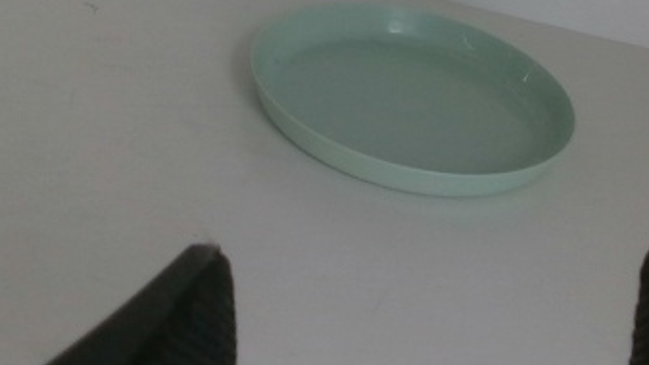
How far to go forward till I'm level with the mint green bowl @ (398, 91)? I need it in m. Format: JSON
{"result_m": 0.379}
